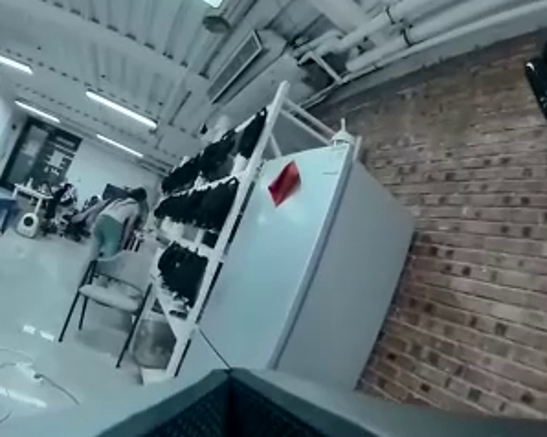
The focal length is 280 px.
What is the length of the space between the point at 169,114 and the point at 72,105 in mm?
1665

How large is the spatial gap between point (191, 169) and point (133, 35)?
187.0cm

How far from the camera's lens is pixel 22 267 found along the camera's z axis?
2.273 meters

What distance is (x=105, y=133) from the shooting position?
3.864m

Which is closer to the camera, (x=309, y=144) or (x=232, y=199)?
(x=232, y=199)

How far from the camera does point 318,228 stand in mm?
873

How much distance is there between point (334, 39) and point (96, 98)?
3.578 metres

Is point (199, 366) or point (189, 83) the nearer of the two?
point (199, 366)

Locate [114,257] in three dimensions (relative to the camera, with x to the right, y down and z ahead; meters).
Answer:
(-1.276, 0.314, 1.989)

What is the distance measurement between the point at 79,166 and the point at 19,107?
171.8 centimetres

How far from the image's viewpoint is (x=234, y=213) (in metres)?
1.314

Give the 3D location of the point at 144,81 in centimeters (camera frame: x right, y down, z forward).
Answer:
(-175.0, -197.0, 343.0)

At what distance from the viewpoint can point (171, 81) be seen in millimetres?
3292

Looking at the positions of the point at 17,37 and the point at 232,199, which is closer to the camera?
the point at 232,199

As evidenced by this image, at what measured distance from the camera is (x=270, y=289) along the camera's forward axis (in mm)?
919

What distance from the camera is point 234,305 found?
104.2 cm

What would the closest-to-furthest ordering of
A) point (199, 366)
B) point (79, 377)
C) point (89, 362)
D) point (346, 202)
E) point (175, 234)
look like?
point (346, 202) → point (199, 366) → point (79, 377) → point (89, 362) → point (175, 234)

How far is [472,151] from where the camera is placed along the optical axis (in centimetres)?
116.8

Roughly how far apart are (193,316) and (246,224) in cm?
50.2

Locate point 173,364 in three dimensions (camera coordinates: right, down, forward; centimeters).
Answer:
(-46.6, 71.0, 117.1)

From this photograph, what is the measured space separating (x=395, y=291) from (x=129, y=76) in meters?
4.078

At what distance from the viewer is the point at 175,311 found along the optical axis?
4.566ft

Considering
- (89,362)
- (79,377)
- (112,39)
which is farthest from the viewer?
(112,39)
